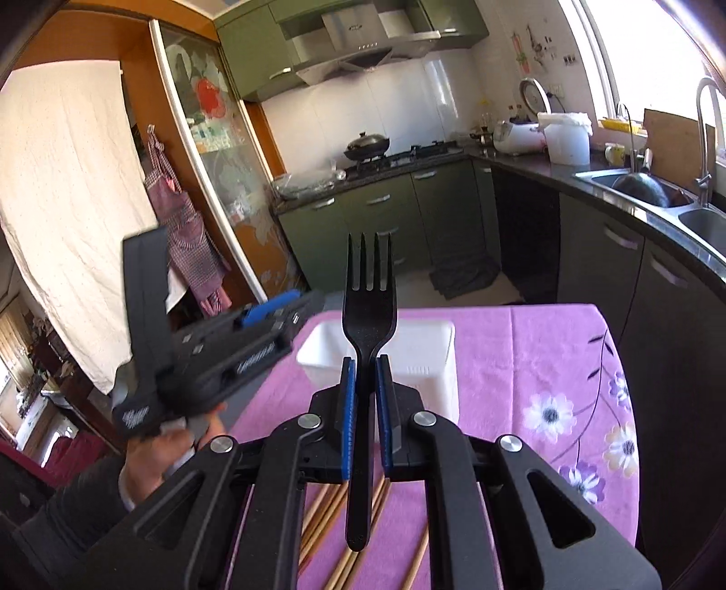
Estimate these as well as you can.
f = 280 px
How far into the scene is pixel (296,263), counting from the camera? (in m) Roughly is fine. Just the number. 1.9
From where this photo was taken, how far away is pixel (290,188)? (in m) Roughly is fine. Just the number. 1.7
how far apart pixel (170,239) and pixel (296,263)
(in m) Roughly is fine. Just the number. 1.0
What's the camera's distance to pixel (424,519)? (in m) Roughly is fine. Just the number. 0.2
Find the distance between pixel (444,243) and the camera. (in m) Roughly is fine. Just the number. 1.8
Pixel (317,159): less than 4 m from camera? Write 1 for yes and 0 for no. 1
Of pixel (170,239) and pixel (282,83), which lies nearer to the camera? pixel (170,239)
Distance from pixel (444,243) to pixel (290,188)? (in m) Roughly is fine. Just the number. 1.1
